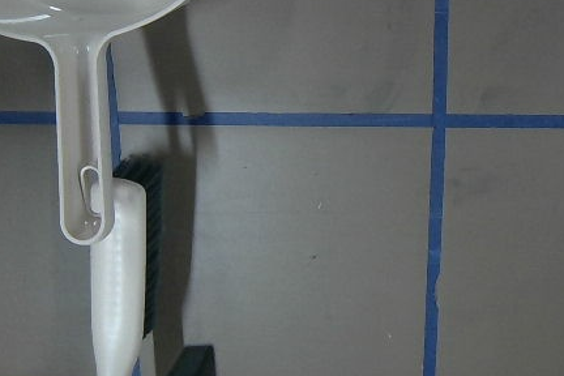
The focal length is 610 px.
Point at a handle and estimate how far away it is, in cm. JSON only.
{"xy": [82, 116], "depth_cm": 37.3}
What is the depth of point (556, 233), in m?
0.449
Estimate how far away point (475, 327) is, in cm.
47.1
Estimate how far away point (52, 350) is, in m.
0.502
